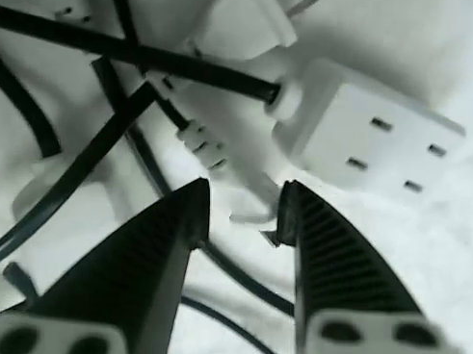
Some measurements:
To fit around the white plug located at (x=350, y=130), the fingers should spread 0.03 m.
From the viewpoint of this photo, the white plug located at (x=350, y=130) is 0.12 m away.
